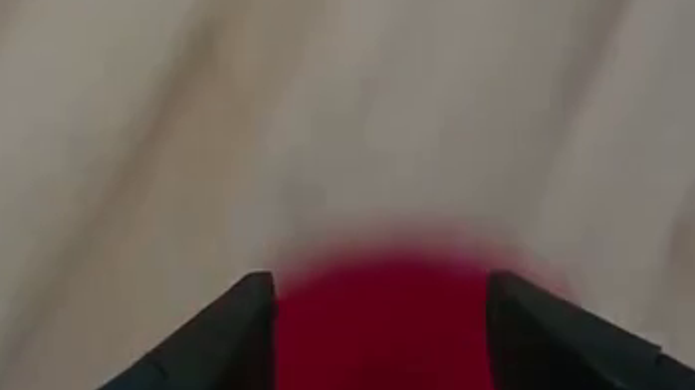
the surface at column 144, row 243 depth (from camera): 22.9 centimeters
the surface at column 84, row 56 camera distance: 24.2 centimeters
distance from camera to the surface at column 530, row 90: 24.3 centimeters
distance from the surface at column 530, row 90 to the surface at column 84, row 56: 17.0 centimeters
